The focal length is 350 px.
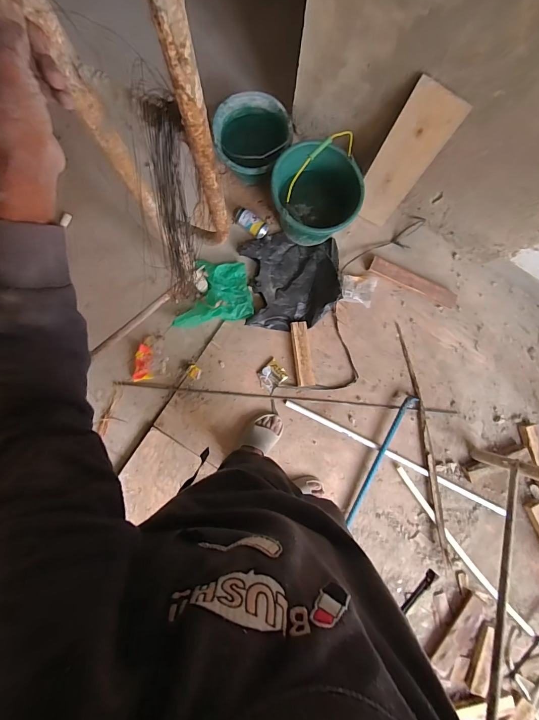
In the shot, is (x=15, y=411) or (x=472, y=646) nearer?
(x=15, y=411)

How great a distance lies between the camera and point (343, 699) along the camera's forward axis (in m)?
0.17

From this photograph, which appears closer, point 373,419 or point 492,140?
point 492,140

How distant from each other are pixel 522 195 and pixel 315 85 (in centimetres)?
69.4

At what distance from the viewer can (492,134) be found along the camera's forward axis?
88.6 cm

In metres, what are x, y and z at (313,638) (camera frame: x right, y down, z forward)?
(0.024, 0.155, 0.192)

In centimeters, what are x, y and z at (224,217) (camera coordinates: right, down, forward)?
(-7.1, -22.5, 55.6)

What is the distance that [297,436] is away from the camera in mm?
1276

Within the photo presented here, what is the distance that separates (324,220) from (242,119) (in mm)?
430

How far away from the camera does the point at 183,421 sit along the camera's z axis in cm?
126.0

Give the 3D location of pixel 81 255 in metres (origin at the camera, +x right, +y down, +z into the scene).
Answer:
(-0.618, -0.342, 1.155)

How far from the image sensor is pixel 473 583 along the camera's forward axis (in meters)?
1.23

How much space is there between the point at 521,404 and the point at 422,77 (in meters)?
1.12

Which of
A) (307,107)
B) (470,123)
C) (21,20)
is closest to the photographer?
(21,20)

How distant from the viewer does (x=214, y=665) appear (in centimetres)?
15.9

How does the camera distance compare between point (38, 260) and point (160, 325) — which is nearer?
point (38, 260)

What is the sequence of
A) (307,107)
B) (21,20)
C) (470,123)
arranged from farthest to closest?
(307,107), (470,123), (21,20)

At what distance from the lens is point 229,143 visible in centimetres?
119.5

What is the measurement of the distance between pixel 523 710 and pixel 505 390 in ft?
3.62

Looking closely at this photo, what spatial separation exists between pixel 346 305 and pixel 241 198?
552 mm

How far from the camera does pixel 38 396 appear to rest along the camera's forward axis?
311 millimetres

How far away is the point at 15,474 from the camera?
0.773 ft

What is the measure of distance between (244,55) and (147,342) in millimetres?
1109
